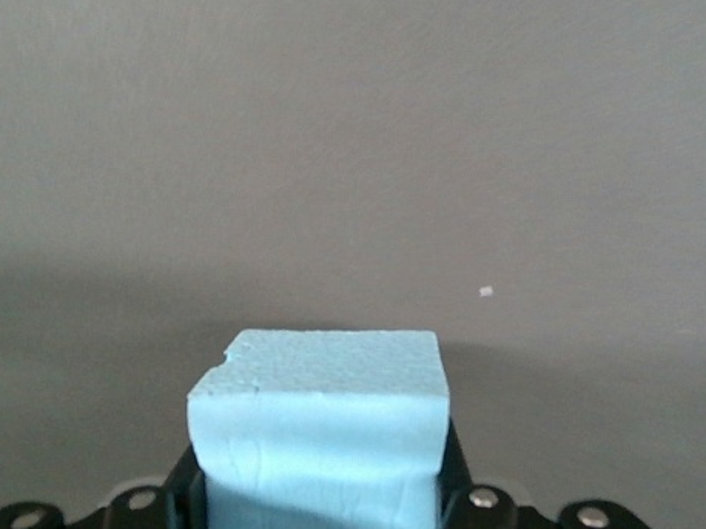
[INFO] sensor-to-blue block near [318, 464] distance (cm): 12.6
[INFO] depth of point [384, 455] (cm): 12.5
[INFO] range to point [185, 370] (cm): 23.6
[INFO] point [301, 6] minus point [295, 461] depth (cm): 8.4
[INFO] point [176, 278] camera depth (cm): 23.0
